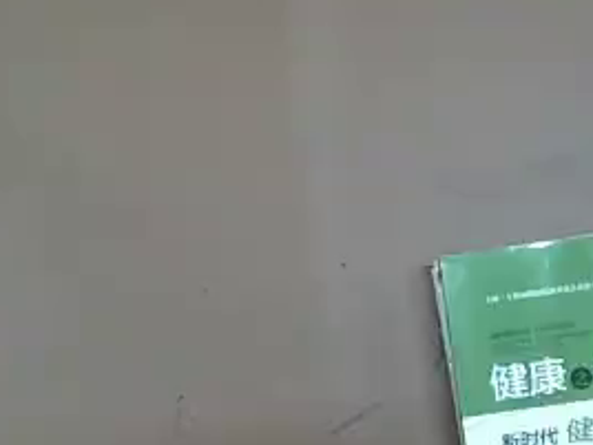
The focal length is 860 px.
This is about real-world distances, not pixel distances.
How much is the distance from point <175, 120> to point <392, 266>? Answer in a sentence.
Measured point to point, point <175, 120> and point <392, 266> are 19.3 cm apart.
How much is the distance from point <536, 25> to point <94, 282>? Answer in a sentence.
Measured point to point, point <536, 25> and point <94, 282> are 37.8 cm apart.
How much is the distance from point <523, 257> to point <487, 160>? Answer in a sentence.
Measured point to point, point <523, 257> and point <487, 160> are 8.8 cm apart.
Measured from the camera, is point <204, 47> farther than point <523, 257>?
Yes.
I need to know: is point <392, 266> over 150 cm from the camera?
No.
At what distance from the camera does point <536, 25> appear? Answer in a sentence.
Measured from the camera, point <536, 25> is 63.9 cm away.
